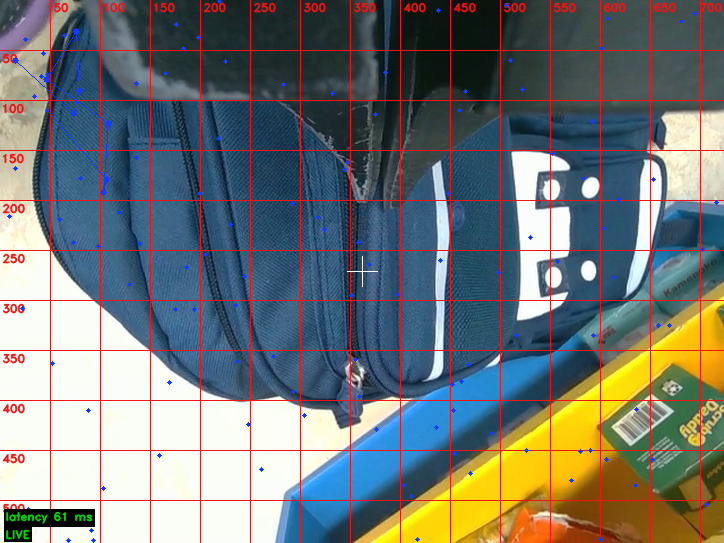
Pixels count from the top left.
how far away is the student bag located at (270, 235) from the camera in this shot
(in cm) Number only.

15.8

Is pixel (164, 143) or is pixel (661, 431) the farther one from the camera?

pixel (661, 431)

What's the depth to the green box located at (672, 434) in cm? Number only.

27.0

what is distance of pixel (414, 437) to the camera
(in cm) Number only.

46.6

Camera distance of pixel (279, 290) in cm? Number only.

16.5

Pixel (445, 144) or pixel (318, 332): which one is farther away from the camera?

pixel (318, 332)

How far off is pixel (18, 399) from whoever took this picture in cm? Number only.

45.6

